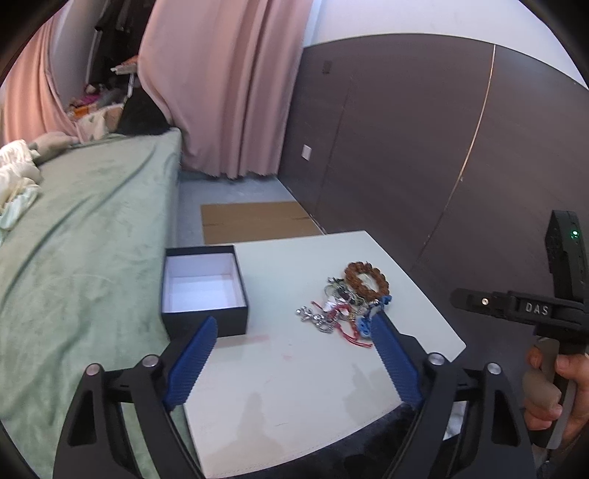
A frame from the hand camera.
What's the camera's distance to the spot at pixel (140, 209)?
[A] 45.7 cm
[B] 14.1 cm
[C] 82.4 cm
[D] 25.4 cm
A
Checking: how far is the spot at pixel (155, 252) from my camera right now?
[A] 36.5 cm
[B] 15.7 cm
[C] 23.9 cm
A
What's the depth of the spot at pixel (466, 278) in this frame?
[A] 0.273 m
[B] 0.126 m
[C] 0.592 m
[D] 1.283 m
C
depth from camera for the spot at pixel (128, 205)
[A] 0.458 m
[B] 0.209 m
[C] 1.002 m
A
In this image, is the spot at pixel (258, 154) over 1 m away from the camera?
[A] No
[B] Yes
B
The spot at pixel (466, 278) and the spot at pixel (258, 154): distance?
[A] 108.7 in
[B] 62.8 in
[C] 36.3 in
B
